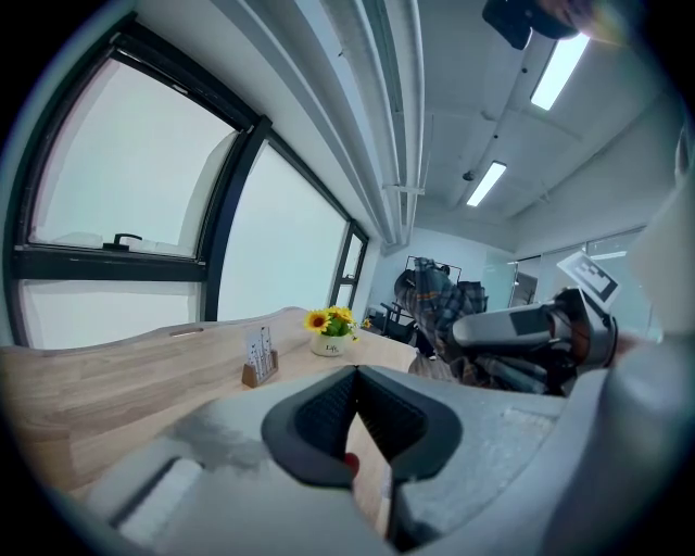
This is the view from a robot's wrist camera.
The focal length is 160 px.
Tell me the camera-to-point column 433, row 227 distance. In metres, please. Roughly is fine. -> about 3.4 m
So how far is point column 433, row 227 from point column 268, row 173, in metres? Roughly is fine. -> about 3.5 m
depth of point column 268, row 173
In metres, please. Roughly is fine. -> about 0.9 m
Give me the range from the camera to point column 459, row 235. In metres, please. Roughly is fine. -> about 3.2 m
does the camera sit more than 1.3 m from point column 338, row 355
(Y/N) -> N
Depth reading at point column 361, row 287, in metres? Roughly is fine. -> about 3.1 m
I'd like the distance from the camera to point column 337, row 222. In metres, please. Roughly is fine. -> about 2.0 m
